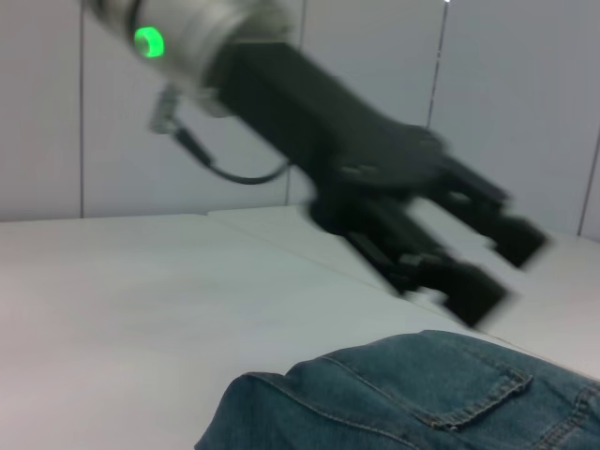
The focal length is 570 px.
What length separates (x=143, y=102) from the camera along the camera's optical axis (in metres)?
0.900

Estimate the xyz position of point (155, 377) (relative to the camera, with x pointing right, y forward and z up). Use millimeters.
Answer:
(-112, 425, -113)

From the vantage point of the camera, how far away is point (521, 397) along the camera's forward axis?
0.382 meters

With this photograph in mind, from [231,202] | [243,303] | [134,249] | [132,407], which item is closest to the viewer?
[132,407]

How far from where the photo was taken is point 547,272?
0.833 meters

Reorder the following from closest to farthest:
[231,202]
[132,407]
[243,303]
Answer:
[132,407] → [243,303] → [231,202]

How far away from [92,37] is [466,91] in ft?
2.512

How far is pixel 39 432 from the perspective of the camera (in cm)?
34.6

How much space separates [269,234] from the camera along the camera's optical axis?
35.60 inches

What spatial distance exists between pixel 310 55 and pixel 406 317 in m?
0.628

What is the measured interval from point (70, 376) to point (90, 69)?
0.561 m

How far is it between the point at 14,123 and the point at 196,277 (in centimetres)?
37.3

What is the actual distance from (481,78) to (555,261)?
46.7 cm

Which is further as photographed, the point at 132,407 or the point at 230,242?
the point at 230,242

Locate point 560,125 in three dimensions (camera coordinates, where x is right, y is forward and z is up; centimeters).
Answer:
(49.4, 111.4, 19.7)

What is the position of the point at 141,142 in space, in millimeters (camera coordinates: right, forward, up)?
(-265, 915, 135)

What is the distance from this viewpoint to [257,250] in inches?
31.56

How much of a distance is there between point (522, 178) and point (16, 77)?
93.4 cm

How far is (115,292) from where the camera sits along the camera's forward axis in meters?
0.588

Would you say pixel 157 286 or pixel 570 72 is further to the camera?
pixel 570 72

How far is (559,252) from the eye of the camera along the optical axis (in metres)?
0.973

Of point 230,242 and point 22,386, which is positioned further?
point 230,242

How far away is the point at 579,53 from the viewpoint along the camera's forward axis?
3.531 ft
